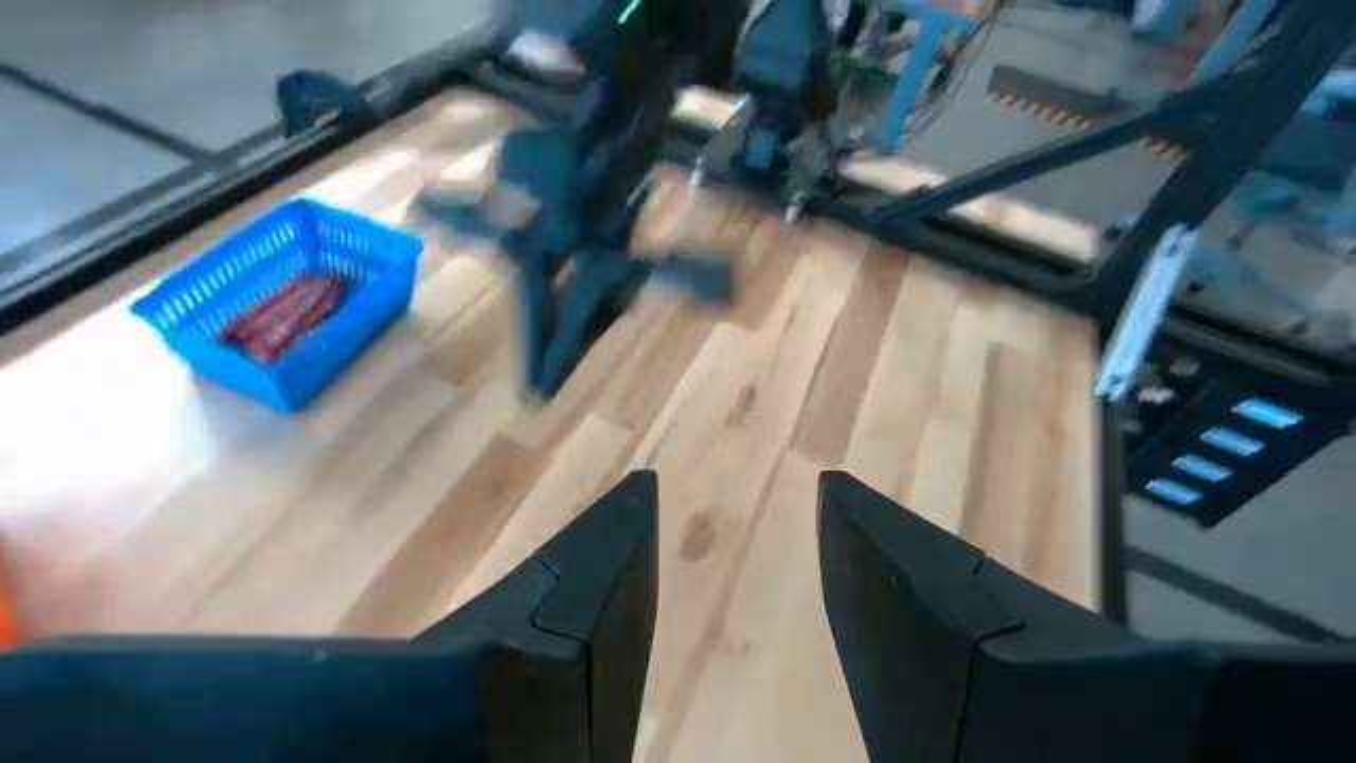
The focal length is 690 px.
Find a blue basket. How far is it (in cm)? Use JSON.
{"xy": [308, 240], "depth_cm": 52.1}
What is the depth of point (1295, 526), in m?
1.628
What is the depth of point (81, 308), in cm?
47.9
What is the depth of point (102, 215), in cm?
179.3
